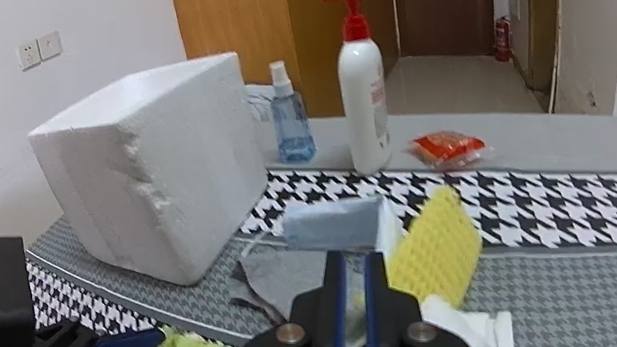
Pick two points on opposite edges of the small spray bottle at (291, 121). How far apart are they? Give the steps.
True span ≈ 12.7 cm
Endpoints: (283, 62), (298, 162)
Span in the image = √((298 - 283)² + (162 - 62)²) = 101 px
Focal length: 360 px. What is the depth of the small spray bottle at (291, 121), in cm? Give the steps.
Depth = focal length × true span / span in the image = 360 × 12.7 / 101 = 45.3 cm
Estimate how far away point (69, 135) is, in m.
0.225
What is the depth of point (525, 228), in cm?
29.4
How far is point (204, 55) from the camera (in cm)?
155.1
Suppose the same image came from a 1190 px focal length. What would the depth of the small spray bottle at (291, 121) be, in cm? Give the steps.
Depth = focal length × true span / span in the image = 1190 × 12.7 / 101 = 149.6 cm
